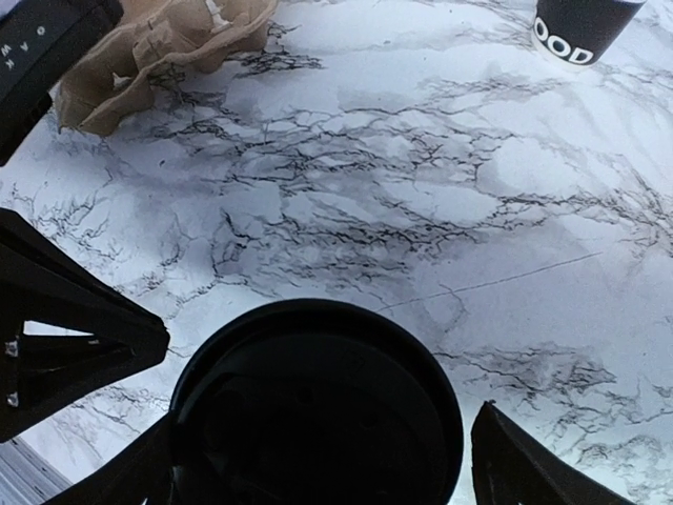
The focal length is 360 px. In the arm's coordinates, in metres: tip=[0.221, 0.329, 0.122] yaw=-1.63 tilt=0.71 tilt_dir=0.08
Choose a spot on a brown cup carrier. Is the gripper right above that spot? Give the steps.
Brown cup carrier: pixel (160, 34)
Going straight down, the gripper lands at: (331, 433)
Offset right in the picture ≈ -0.139 m
Offset up in the picture ≈ 0.253 m
Picture right, in the arm's axes = (cos(yaw), sin(yaw)) = (cos(-1.63), sin(-1.63)) = (-0.059, -0.998)
Picture up, in the arm's axes = (-sin(yaw), cos(yaw)) = (0.998, -0.059)
Move = offset right · picture right + offset up · picture up = -0.139 · (-0.059, -0.998) + 0.253 · (0.998, -0.059) = (0.261, 0.124) m
Goal = tip + move = (0.221, 0.329) + (0.261, 0.124) = (0.482, 0.453) m
Distance to move = √(0.261² + 0.124²) = 0.289 m
Lined up (within 0.02 m)? 0.289 ≥ 0.02, so no
